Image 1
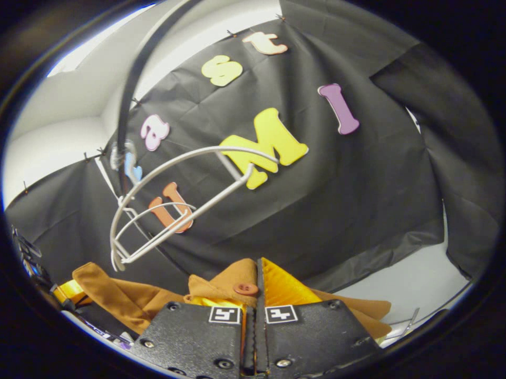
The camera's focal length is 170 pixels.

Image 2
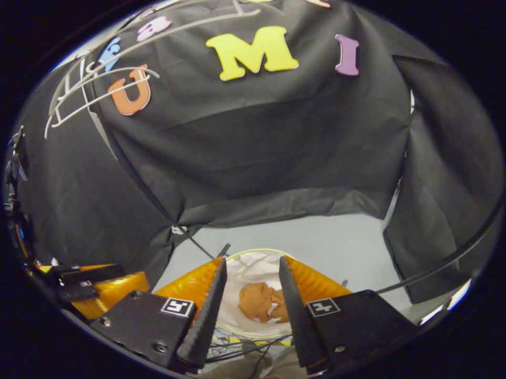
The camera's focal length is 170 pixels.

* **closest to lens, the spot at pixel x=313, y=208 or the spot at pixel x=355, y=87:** The spot at pixel x=355, y=87.
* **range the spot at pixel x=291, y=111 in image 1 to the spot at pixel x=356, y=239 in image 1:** 892 millimeters.
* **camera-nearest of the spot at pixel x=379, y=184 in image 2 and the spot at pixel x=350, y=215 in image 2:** The spot at pixel x=379, y=184 in image 2.
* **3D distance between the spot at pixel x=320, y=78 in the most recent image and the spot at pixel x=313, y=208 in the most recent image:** 975 millimeters.
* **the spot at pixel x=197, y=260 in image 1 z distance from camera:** 979 millimeters.
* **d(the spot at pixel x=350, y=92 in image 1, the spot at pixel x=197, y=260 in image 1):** 1432 millimeters.
